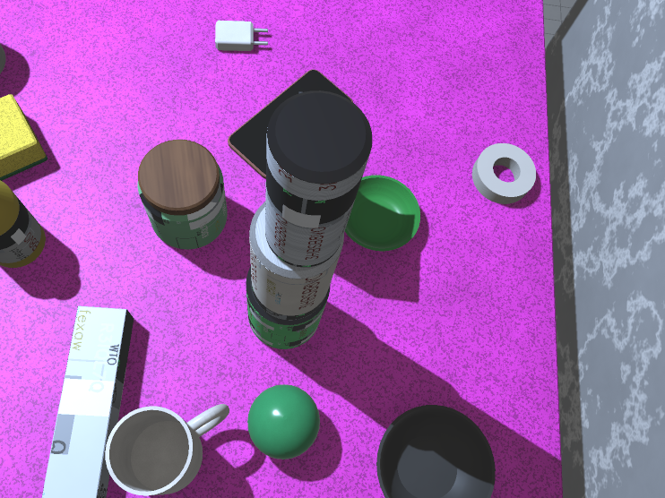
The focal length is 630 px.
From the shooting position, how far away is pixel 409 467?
0.61m

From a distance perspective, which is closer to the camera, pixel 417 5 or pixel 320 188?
pixel 320 188

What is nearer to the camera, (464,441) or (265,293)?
(265,293)

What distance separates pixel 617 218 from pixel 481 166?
0.16 m

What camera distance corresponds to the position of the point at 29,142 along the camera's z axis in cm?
65.0

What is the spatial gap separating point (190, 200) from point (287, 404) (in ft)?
0.67

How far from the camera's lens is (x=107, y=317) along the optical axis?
59.7 centimetres

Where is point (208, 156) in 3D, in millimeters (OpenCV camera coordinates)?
(-118, -88, 598)

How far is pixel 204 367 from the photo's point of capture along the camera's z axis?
0.63 metres

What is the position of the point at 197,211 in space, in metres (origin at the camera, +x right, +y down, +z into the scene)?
(-0.127, -0.035, 0.594)

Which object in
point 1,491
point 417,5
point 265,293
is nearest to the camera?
point 265,293

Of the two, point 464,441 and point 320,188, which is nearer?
point 320,188

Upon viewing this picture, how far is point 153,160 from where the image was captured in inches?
23.23

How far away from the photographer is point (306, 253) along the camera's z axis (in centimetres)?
40.0

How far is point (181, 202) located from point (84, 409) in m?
0.21

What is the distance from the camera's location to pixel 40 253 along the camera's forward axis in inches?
25.54

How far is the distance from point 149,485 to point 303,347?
0.19 metres

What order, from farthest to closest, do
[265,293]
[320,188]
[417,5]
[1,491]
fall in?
[417,5], [1,491], [265,293], [320,188]

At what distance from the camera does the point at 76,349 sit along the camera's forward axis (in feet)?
1.91

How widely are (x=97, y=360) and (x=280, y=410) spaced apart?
0.18 m

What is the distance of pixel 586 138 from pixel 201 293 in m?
0.53

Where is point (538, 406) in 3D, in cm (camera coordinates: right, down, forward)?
(20.9, 16.0, 64.9)

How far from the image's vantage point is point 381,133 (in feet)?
2.44
